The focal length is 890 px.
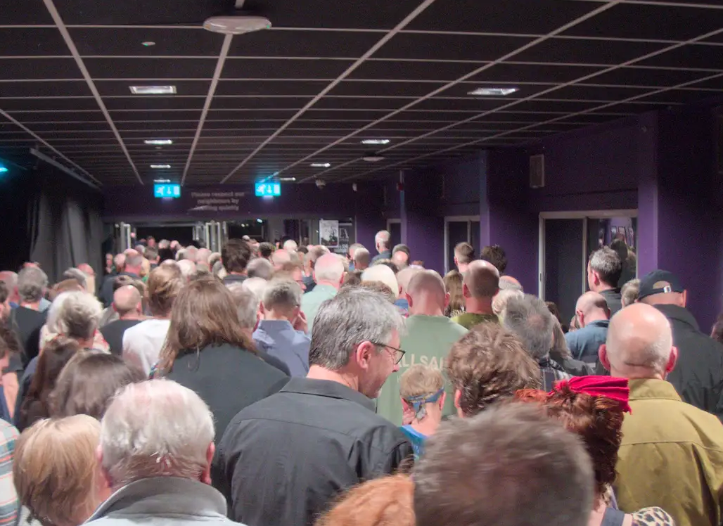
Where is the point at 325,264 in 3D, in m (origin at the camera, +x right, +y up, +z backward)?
(-0.26, -0.02, -6.36)

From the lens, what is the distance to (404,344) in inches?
176

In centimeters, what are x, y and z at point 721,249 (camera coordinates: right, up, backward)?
(306, 11, -759)

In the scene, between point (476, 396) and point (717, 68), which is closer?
point (476, 396)

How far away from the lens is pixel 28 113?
7.74m

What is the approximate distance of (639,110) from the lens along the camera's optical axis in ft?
25.6

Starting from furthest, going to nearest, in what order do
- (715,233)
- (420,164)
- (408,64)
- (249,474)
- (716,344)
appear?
1. (420,164)
2. (715,233)
3. (408,64)
4. (716,344)
5. (249,474)

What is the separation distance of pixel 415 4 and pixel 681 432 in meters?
2.35

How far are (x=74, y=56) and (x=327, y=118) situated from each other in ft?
11.6

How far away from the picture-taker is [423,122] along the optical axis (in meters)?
8.66

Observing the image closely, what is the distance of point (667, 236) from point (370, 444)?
572 cm

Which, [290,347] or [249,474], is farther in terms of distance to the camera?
[290,347]

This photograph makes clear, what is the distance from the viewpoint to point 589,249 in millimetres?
10070

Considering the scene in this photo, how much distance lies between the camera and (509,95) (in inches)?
274

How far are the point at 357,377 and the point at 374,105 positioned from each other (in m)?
5.02

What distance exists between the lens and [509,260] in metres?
11.2

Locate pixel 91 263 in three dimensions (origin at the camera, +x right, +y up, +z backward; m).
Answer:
(-5.74, -0.01, -18.88)

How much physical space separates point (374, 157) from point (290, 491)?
1040 centimetres

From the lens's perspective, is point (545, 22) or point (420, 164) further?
point (420, 164)

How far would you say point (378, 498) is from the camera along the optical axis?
4.40ft

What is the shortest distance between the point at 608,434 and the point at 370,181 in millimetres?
17560

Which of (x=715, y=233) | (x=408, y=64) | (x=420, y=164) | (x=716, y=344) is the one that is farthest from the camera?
(x=420, y=164)

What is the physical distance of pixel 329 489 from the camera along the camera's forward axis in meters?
2.41
